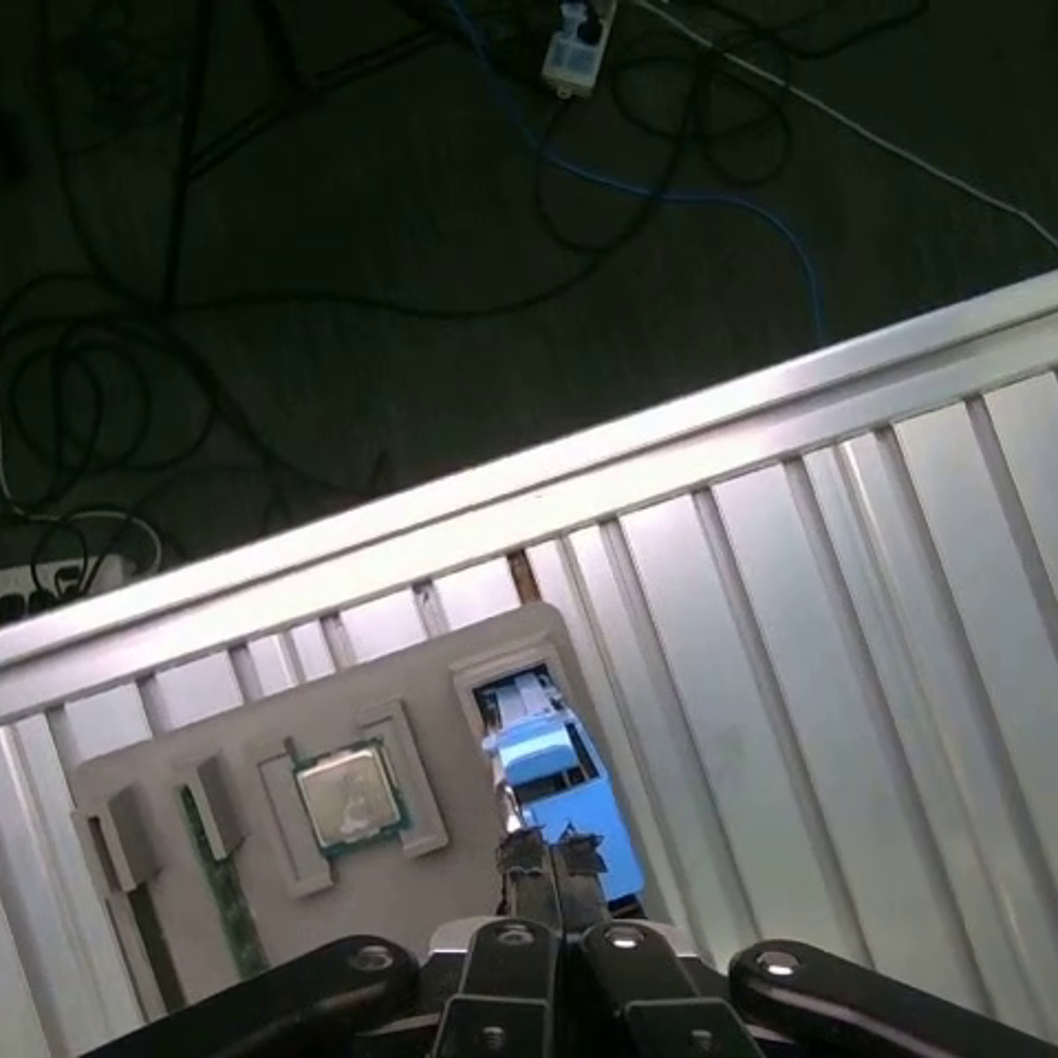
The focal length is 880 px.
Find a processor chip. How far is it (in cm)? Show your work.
Pixel: (347, 787)
Opposite edges: (335, 755), (364, 840)
Size in the image = √((364 - 335)² + (840 - 755)²) = 90 px
Real size ≈ 3.4 cm
Distance = focal length · real size / size in the image = 880 · 3.4 / 90 = 33.2 cm
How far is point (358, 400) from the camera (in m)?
1.162
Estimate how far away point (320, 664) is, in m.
0.347
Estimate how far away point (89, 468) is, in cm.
116.7
